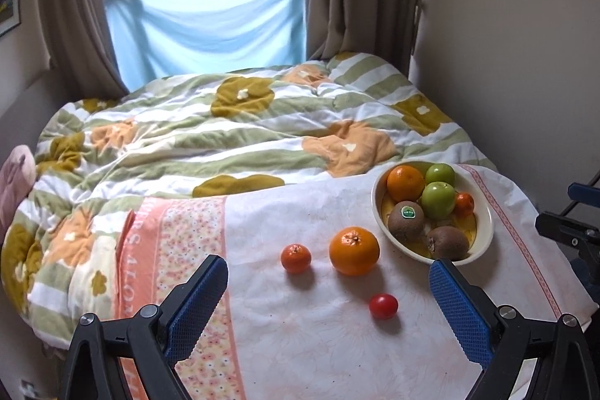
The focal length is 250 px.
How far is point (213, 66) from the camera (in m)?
1.231
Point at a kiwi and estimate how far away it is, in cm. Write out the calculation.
Position in the image: (407, 217)
Edge pixels: (387, 221), (425, 221)
Span in pixels = 425 − 387 = 38 px
Real span ≈ 5.0 cm
Depth = focal length × real span ÷ span in pixels = 250 × 5.0 ÷ 38 = 32.9 cm
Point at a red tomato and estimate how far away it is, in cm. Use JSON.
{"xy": [384, 306], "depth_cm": 25.6}
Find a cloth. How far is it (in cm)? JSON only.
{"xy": [292, 372], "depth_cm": 21.9}
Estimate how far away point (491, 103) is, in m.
0.863
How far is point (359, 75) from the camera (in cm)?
105.5
